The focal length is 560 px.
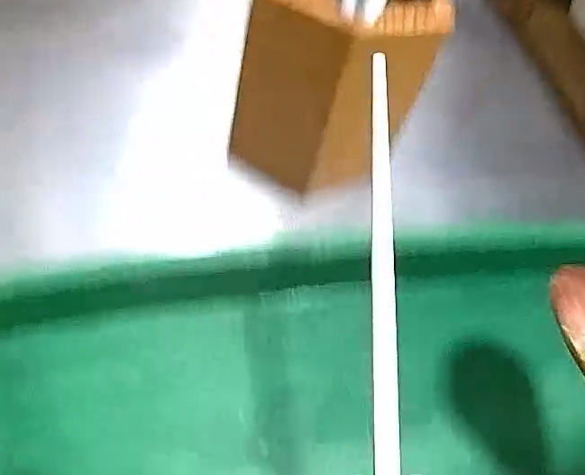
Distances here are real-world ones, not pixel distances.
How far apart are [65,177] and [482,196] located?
22.1cm

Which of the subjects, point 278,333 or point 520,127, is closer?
point 278,333

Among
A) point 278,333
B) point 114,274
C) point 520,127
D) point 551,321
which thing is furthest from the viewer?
point 520,127

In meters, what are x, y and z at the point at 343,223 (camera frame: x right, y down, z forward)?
(0.025, -0.007, 0.269)

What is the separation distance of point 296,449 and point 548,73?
0.350 m

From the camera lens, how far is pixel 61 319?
205mm

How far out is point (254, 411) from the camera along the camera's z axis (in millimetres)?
197

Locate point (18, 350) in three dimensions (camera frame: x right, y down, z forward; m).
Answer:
(-0.108, 0.038, 0.195)

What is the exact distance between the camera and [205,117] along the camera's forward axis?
29.5 centimetres

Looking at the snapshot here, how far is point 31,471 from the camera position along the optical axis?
17.1 centimetres

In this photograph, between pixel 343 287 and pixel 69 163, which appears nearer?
pixel 343 287

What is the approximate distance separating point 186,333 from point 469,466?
123 millimetres

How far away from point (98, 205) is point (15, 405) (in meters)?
0.102

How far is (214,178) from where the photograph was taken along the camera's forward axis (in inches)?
10.70

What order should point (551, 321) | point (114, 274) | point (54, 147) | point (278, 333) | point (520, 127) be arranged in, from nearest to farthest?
1. point (114, 274)
2. point (278, 333)
3. point (551, 321)
4. point (54, 147)
5. point (520, 127)

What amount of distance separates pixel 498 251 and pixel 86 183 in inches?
7.71

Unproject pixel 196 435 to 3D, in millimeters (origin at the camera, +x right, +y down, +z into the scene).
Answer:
(-36, 69, 188)

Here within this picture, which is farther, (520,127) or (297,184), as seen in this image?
(520,127)

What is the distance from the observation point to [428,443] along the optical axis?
199mm

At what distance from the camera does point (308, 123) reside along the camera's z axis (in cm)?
24.1

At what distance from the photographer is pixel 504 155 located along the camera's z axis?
1.062ft

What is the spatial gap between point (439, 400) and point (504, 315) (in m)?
0.057

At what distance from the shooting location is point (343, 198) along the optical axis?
27.8cm
